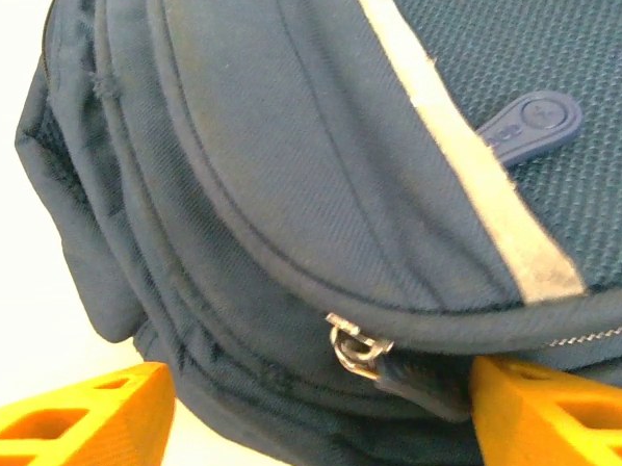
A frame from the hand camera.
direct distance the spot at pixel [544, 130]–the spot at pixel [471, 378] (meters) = 0.056
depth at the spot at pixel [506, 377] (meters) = 0.078
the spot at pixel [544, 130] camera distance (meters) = 0.075
